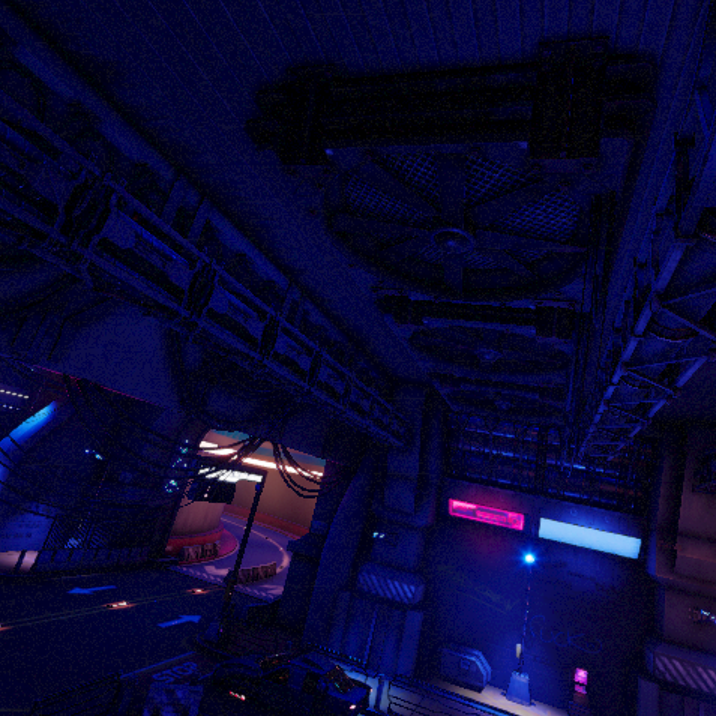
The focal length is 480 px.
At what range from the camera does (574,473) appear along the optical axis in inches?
952

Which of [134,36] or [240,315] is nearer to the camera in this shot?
[134,36]

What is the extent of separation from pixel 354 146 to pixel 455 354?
33.7 ft

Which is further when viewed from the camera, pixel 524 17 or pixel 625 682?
pixel 625 682

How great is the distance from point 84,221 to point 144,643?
1995 cm

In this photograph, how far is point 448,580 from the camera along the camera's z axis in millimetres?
25662

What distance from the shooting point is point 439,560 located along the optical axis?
26.1m

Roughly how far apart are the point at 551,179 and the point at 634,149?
0.98 m

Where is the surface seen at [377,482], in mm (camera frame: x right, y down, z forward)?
(1105, 6286, 25143)

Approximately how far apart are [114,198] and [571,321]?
30.5 feet

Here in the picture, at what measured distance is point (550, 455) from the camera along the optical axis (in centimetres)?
2389

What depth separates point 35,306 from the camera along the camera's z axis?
939 cm

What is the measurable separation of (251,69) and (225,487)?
1786 cm

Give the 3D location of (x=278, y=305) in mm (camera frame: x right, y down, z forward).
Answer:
(-2580, -1793, 16099)

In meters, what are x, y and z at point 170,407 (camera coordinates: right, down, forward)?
(-5.25, 1.34, 14.20)

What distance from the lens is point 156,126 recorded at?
884cm

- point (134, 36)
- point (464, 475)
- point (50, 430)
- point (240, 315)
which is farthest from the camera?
point (50, 430)

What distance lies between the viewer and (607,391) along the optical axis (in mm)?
9128

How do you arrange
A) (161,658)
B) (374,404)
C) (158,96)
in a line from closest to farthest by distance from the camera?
1. (158,96)
2. (374,404)
3. (161,658)

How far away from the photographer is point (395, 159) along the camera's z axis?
7139 mm

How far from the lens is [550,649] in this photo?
76.1 feet

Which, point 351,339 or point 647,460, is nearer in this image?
point 351,339

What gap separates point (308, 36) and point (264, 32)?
0.61 metres
